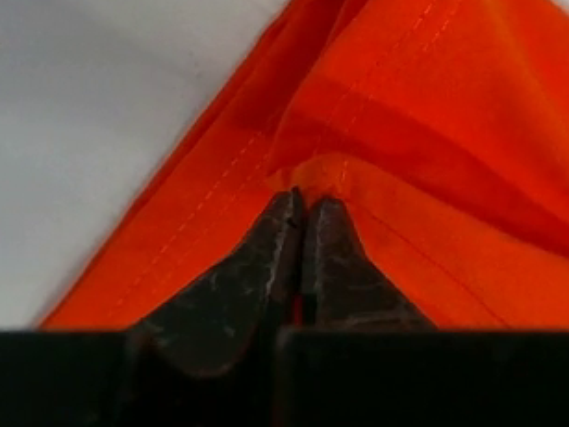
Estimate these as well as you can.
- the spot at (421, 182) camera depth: 20.3 centimeters
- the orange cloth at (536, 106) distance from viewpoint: 19.0 centimeters
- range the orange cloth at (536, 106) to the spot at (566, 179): 2.5 centimeters
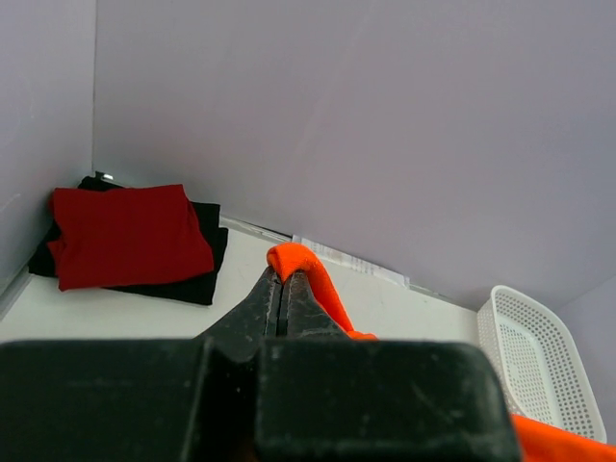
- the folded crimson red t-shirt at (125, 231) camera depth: 63.6 centimeters
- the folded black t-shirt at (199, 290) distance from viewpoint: 66.7 centimeters
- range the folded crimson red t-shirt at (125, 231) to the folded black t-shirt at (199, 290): 16.0 centimeters
